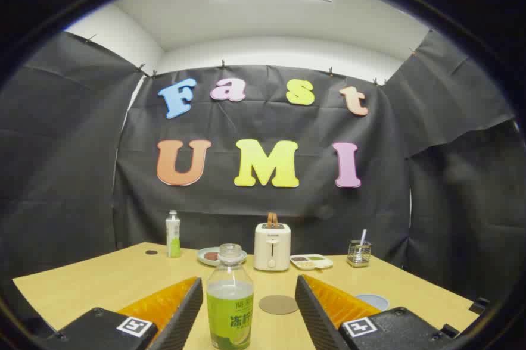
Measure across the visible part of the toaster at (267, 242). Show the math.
True size ≈ 12.1 cm
Edges: (254, 242), (290, 242)
Apparent size = 290 − 254 = 36 px
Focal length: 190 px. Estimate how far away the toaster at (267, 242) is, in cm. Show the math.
Depth = focal length × true size / apparent size = 190 × 12.1 / 36 = 63.9 cm
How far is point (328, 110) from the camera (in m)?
0.964
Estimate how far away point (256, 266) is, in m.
0.624
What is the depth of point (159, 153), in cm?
93.9
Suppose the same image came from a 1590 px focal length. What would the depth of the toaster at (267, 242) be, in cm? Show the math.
Depth = focal length × true size / apparent size = 1590 × 12.1 / 36 = 534.4 cm
